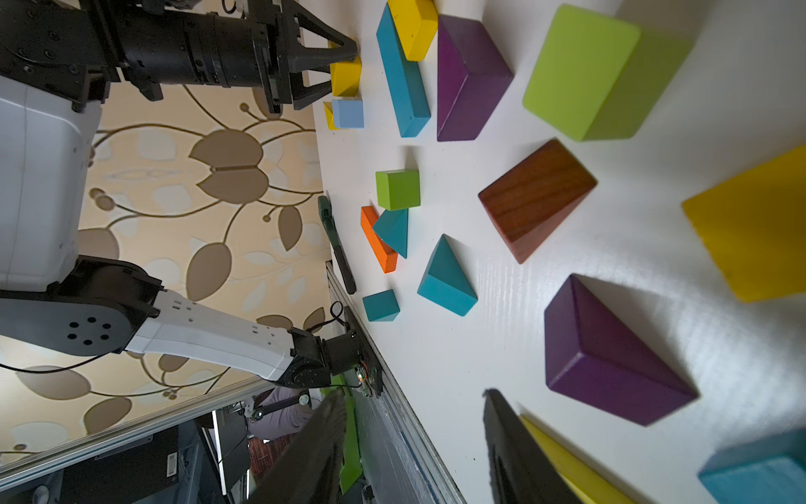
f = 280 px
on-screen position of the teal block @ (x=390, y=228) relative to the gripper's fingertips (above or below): Above.
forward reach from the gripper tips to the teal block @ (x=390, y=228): 192 mm.
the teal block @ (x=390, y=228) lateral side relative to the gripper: Left.
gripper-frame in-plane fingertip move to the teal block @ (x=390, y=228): Left: 20 mm, then down: 20 mm.
